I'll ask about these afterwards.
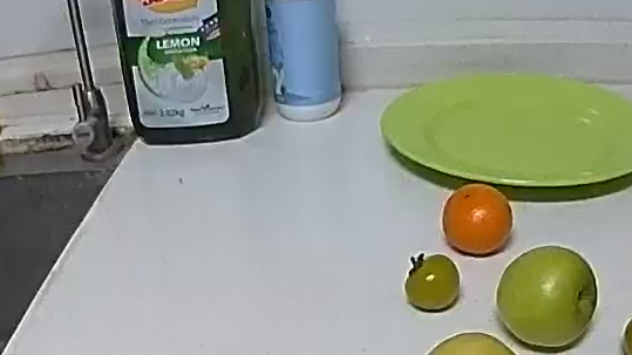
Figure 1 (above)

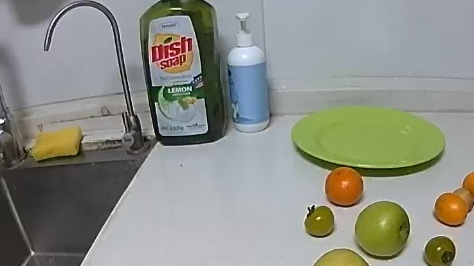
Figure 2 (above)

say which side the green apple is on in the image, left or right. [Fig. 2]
right
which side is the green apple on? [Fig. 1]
right
